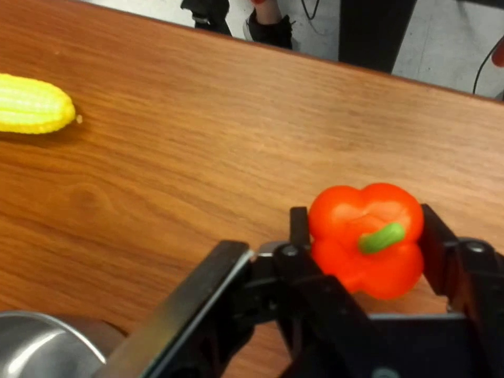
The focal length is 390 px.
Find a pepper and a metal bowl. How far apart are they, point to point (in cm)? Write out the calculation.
Pepper: at (366, 221), depth ≈ 15.2 cm
Metal bowl: at (18, 344), depth ≈ 21.4 cm
Difference across the image ≈ 19.6 cm
Depth difference = 21.4 − 15.2 = 6.2 cm
Straight-line distance = √(difference across the image² + depth difference²) = √(19.6² + 6.2²) = 20.6 cm
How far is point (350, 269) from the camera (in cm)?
15.1
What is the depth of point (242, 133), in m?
0.239
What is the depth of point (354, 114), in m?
0.234
